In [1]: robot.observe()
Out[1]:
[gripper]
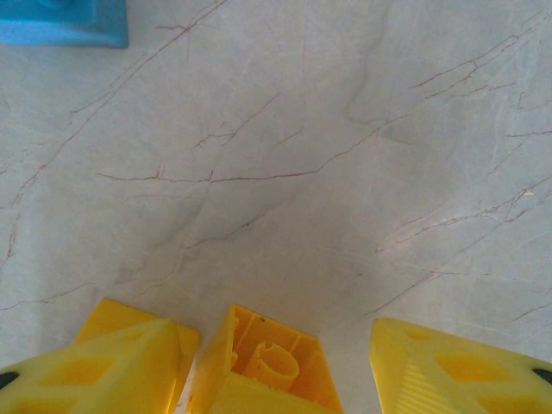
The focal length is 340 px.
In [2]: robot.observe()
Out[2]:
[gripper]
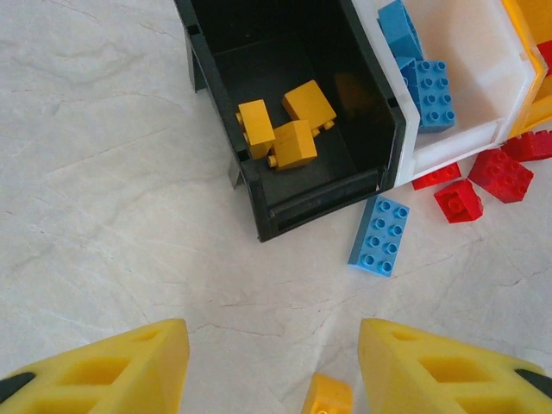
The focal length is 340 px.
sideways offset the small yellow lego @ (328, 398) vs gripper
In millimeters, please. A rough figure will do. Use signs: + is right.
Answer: +43
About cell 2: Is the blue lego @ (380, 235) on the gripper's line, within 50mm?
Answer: no
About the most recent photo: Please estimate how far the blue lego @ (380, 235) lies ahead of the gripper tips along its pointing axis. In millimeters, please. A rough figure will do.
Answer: 178
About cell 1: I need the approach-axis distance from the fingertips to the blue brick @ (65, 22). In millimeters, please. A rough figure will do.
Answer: 9
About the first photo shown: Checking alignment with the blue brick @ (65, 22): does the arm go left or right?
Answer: left
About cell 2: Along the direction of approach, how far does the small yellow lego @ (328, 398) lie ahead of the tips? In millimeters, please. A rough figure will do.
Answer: 100
